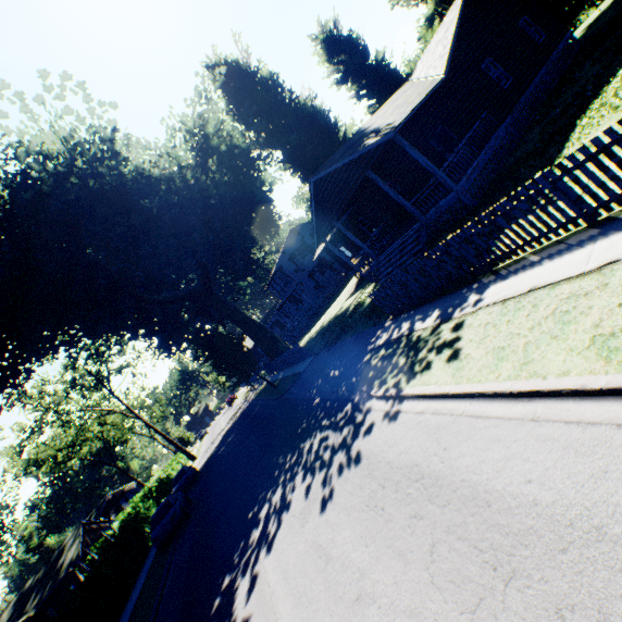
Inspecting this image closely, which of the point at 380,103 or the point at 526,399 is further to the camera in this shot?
the point at 380,103

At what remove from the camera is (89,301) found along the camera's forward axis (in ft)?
98.5

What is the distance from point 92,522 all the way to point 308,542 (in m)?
45.0

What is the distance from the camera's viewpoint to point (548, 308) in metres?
5.15

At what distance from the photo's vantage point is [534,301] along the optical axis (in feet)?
18.3

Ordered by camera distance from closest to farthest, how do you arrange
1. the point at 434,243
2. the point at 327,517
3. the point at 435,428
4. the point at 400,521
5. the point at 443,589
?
the point at 443,589, the point at 400,521, the point at 435,428, the point at 327,517, the point at 434,243

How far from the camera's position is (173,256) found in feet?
85.6

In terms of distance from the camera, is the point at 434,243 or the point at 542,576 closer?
the point at 542,576

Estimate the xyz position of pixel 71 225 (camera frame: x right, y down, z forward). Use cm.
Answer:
(-1654, -595, 2452)

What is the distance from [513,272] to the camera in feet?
22.7

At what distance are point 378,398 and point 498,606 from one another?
5.63 meters

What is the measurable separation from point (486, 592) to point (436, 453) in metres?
2.08

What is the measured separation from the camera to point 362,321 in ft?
55.6

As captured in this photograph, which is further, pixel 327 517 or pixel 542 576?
pixel 327 517

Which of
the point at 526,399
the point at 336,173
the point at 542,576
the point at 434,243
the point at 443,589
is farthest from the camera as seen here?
the point at 336,173

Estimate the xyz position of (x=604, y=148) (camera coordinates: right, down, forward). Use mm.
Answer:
(4330, -2401, 4875)

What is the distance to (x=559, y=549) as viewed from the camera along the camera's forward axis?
3.00m

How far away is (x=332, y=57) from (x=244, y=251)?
63.5 feet

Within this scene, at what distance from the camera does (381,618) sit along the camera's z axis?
416 centimetres

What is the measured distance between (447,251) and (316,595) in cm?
731

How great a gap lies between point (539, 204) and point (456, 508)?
5290mm

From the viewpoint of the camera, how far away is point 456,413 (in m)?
5.58

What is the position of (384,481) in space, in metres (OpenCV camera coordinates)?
(1.27, 2.90, 6.03)
